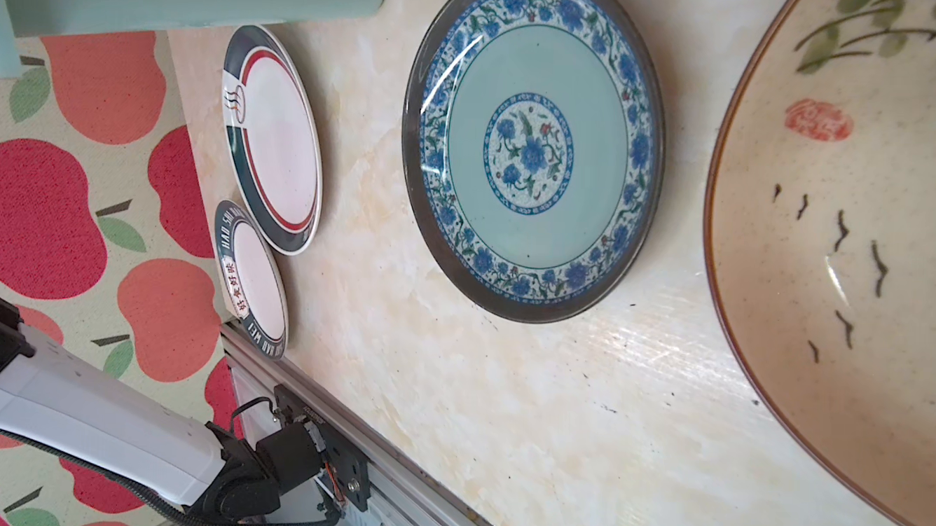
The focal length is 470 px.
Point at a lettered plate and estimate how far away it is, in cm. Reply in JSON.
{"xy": [248, 266], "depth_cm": 56.5}
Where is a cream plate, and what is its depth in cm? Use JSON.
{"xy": [897, 231], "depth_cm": 13.7}
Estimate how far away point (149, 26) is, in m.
0.214
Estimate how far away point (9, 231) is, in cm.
57.0
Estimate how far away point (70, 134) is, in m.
0.589
